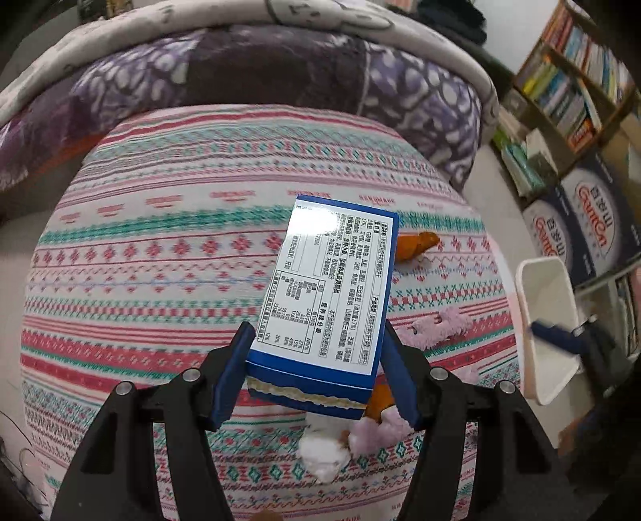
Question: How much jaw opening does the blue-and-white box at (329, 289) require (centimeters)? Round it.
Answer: 5 centimeters

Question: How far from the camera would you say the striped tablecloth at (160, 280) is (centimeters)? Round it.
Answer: 18 centimeters

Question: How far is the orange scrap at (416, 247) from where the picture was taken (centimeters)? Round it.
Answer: 21 centimeters

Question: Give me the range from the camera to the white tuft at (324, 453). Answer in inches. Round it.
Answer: 5 inches

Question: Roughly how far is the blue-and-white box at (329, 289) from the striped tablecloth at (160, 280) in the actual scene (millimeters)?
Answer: 158 millimeters

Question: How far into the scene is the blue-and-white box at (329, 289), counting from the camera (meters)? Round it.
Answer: 0.11 meters

